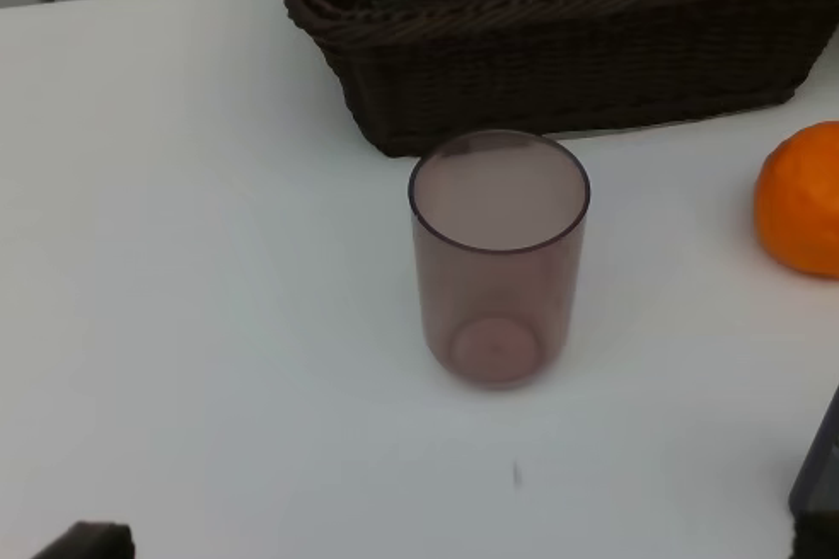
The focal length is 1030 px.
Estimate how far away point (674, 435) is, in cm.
44.0
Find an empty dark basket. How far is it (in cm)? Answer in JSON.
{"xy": [594, 53], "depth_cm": 50.5}
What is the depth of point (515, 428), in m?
0.444
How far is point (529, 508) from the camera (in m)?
0.420
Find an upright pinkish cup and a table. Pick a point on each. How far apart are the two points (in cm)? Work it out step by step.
Upright pinkish cup: pixel (500, 266), depth ≈ 38.1 cm
Table: pixel (135, 311), depth ≈ 49.4 cm
Gap across the image ≈ 16.6 cm
Depth gap = 49.4 - 38.1 = 11.3 cm
Total distance = sqrt(gap across the image^2 + depth gap^2) = sqrt(16.6^2 + 11.3^2) = 20.1 cm
